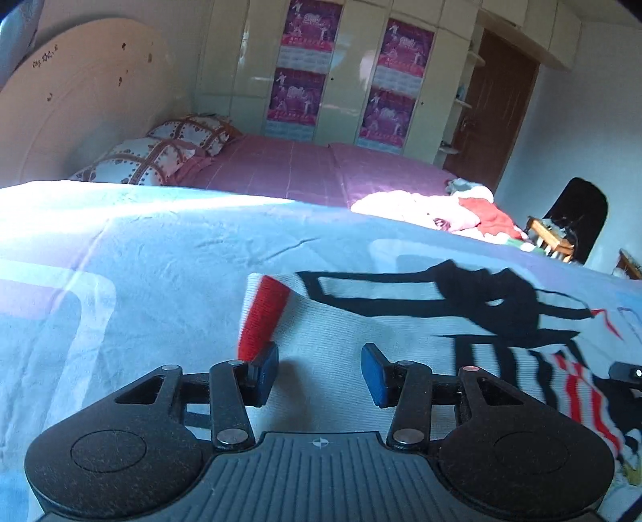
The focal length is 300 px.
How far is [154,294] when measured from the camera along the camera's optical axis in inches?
7.34

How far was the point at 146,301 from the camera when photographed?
0.591ft

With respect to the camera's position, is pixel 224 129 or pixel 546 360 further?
pixel 224 129

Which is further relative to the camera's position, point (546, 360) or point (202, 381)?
point (546, 360)

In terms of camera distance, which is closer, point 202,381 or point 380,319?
point 202,381

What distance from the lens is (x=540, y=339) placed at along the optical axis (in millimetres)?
225

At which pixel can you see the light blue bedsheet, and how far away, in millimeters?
(141, 261), 207 millimeters

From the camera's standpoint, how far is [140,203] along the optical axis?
27.6cm

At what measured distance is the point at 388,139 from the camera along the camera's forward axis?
2273mm

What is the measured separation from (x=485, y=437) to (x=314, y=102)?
2425 millimetres

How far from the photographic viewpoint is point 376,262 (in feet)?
0.88

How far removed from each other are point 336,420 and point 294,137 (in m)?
2.40

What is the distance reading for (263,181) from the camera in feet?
3.75

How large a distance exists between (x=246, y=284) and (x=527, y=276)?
336 millimetres

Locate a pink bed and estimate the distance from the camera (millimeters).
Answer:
[301, 169], 1333 millimeters

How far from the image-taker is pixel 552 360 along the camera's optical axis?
19.0 centimetres

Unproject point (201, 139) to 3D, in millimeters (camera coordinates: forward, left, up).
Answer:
(1271, 571, 673)

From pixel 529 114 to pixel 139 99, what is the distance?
3.63 meters

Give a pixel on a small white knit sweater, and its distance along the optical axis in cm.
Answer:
(361, 321), 17.7 cm

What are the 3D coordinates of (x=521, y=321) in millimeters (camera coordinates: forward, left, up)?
(240, -194, -42)
